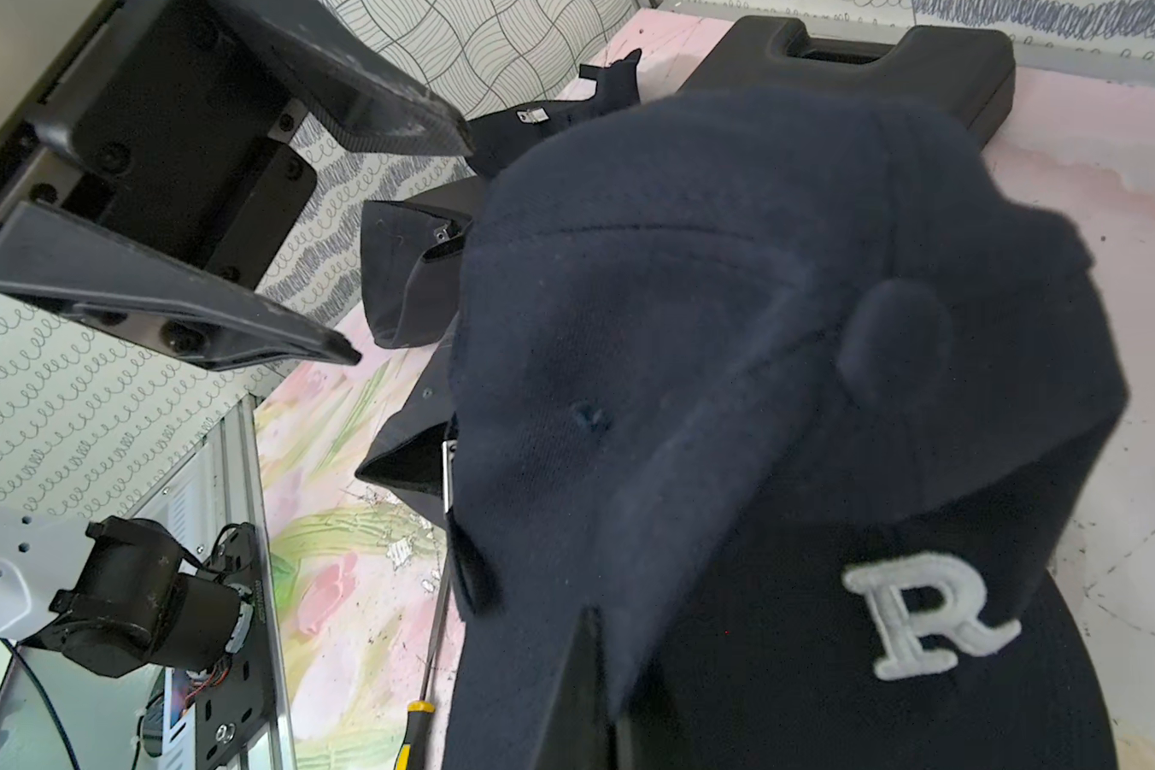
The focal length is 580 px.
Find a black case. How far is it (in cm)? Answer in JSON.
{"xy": [947, 67], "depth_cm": 36.5}
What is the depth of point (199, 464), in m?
0.709
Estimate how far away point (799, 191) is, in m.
0.073
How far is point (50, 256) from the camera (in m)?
0.132
